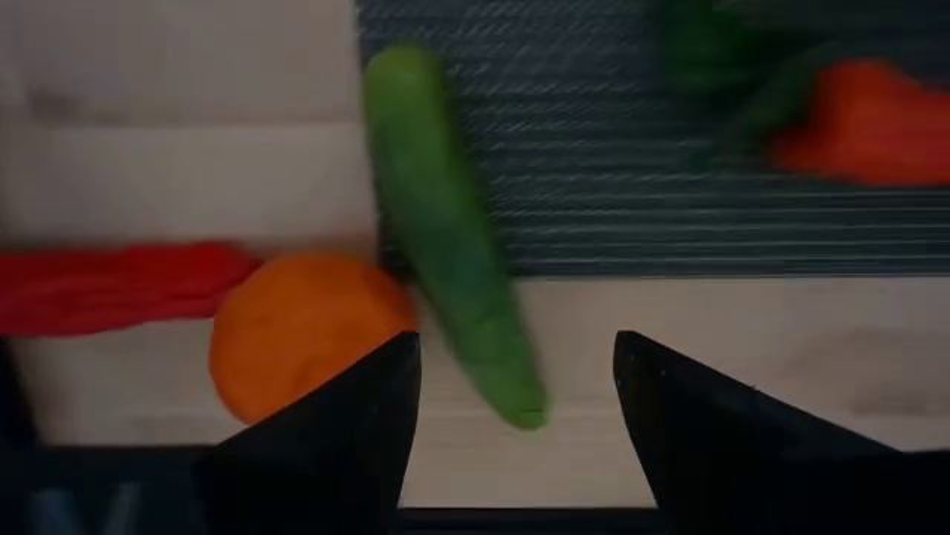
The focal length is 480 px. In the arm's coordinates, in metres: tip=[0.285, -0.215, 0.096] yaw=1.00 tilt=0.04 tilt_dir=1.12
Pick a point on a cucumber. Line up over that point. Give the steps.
Cucumber: pixel (444, 237)
Going straight down, the gripper lands at: (497, 253)
Error right in the picture ≈ -0.019 m
Error up in the picture ≈ 0.008 m
Picture right, in the arm's axes = (cos(yaw), sin(yaw)) = (cos(1.00), sin(1.00)) = (0.540, 0.841)
Picture up, in the arm's axes = (-sin(yaw), cos(yaw)) = (-0.841, 0.540)
Move = error right × picture right + error up × picture up = -0.019 × (0.540, 0.841) + 0.008 × (-0.841, 0.540) = (-0.017, -0.012) m
Goal = tip + move = (0.285, -0.215) + (-0.017, -0.012) = (0.268, -0.227) m
Length of the move = √((-0.017)² + (-0.012)²) = 0.021 m
Lined up to begin with (within 0.02 m)? 0.021 ≥ 0.02, so no
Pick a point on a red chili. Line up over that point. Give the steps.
Red chili: pixel (103, 283)
Going straight down, the gripper lands at: (497, 253)
Error right in the picture ≈ -0.156 m
Error up in the picture ≈ -0.011 m
Picture right, in the arm's axes = (cos(yaw), sin(yaw)) = (cos(1.00), sin(1.00)) = (0.540, 0.841)
Picture up, in the arm's axes = (-sin(yaw), cos(yaw)) = (-0.841, 0.540)
Move = error right × picture right + error up × picture up = -0.156 × (0.540, 0.841) + (-0.011) × (-0.841, 0.540) = (-0.075, -0.137) m
Goal = tip + move = (0.285, -0.215) + (-0.075, -0.137) = (0.210, -0.352) m
Length of the move = √((-0.075)² + (-0.137)²) = 0.156 m
Lined up to begin with (within 0.02 m)? 0.156 ≥ 0.02, so no
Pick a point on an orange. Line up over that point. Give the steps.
Orange: pixel (297, 327)
Going straight down, the gripper lands at: (497, 253)
Error right in the picture ≈ -0.070 m
Error up in the picture ≈ -0.018 m
Picture right, in the arm's axes = (cos(yaw), sin(yaw)) = (cos(1.00), sin(1.00)) = (0.540, 0.841)
Picture up, in the arm's axes = (-sin(yaw), cos(yaw)) = (-0.841, 0.540)
Move = error right × picture right + error up × picture up = -0.070 × (0.540, 0.841) + (-0.018) × (-0.841, 0.540) = (-0.023, -0.069) m
Goal = tip + move = (0.285, -0.215) + (-0.023, -0.069) = (0.262, -0.284) m
Length of the move = √((-0.023)² + (-0.069)²) = 0.073 m
Lined up to begin with (within 0.02 m)? 0.073 ≥ 0.02, so no
